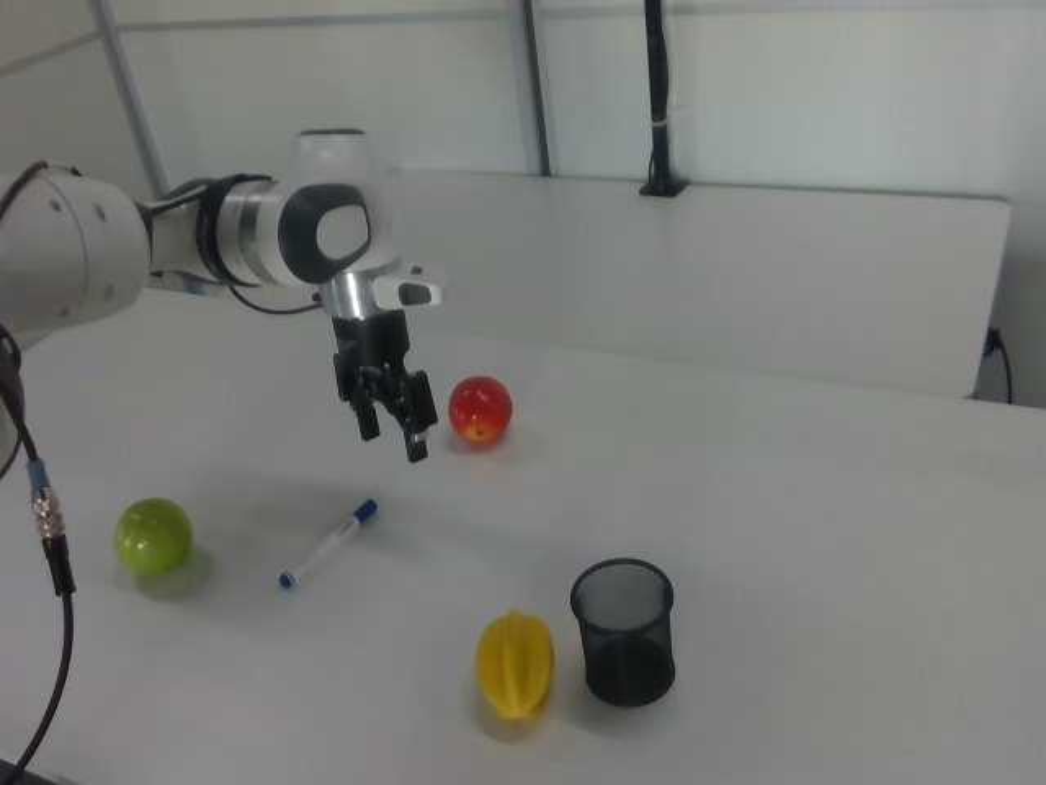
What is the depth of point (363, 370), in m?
1.057
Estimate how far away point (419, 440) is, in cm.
104.1
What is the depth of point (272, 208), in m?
0.868
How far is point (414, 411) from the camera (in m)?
1.008
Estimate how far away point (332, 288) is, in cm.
98.0
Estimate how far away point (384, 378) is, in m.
1.029
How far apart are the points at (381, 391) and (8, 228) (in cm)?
45.4
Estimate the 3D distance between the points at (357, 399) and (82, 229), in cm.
44.4
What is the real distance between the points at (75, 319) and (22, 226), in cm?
8.1
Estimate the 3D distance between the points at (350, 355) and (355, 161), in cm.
19.8
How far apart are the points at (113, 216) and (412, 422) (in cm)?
39.9
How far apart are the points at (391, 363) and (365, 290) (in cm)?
8.5
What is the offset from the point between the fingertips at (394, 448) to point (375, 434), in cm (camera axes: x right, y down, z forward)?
-2.6, -1.5, 3.2
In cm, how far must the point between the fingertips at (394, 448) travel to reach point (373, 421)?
4.9
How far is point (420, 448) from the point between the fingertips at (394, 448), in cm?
5.8
